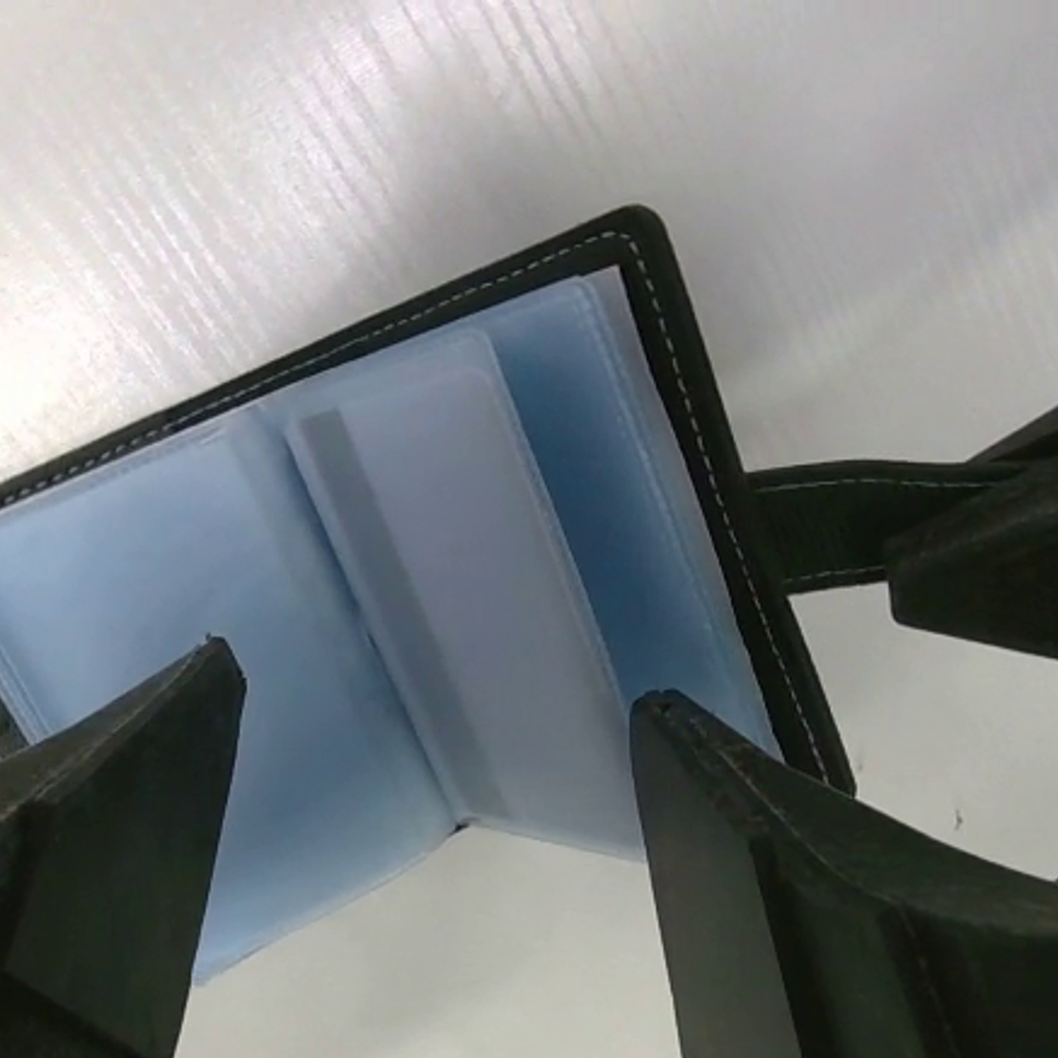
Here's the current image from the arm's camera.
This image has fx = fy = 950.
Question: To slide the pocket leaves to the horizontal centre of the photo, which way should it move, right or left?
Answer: right

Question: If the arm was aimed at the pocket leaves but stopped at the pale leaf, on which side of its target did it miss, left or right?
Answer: right

